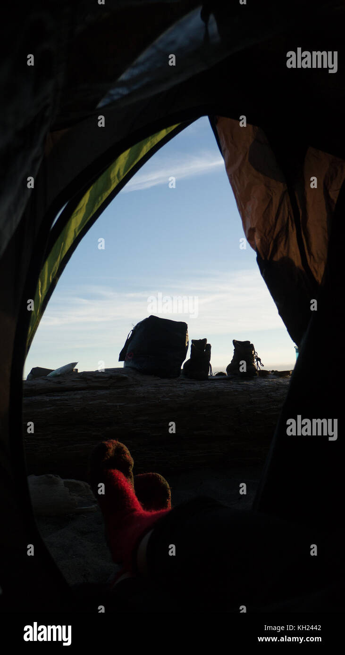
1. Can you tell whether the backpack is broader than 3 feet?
No
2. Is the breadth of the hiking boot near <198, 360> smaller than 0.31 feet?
No
